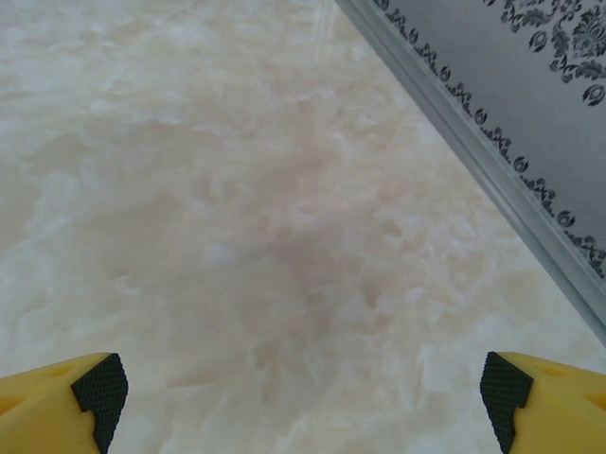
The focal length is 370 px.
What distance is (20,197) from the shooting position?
0.709 ft

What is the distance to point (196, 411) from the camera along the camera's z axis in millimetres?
177

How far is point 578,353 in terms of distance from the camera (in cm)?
21.6

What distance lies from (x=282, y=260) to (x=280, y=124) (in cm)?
10.6

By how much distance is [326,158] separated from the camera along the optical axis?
25.9 cm

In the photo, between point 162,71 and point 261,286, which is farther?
point 162,71

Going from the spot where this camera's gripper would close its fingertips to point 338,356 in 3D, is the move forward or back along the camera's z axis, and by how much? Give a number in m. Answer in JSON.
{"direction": "forward", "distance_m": 0.105}

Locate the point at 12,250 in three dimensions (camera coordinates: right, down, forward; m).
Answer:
(-0.159, 0.010, 0.201)

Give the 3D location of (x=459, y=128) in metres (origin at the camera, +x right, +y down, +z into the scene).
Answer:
(0.125, -0.082, 0.296)

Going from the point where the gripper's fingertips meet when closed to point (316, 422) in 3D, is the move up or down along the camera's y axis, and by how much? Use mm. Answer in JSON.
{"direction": "down", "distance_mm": 59}

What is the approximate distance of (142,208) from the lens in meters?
0.22

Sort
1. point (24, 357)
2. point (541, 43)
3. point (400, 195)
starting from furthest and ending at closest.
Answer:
point (541, 43)
point (400, 195)
point (24, 357)

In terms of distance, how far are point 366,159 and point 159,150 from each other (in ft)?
0.46

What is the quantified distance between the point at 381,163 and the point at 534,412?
0.21m

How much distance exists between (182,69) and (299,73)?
90mm

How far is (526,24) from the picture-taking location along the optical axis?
280 millimetres

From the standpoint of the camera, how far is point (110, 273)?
0.663 ft

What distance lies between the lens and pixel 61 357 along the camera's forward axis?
180 mm

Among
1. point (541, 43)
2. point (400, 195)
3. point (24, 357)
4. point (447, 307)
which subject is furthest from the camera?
point (541, 43)

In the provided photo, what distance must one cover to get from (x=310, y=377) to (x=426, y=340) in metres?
0.07

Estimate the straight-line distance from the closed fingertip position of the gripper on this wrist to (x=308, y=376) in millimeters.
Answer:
106

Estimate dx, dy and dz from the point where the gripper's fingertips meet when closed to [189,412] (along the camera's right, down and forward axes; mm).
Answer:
(-55, 52, 83)

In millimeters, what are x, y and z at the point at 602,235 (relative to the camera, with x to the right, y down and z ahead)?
(222, 3, 274)

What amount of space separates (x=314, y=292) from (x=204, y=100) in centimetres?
16.2

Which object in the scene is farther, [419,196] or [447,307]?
[419,196]

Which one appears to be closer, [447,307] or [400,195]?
[447,307]

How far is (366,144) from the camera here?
0.886ft
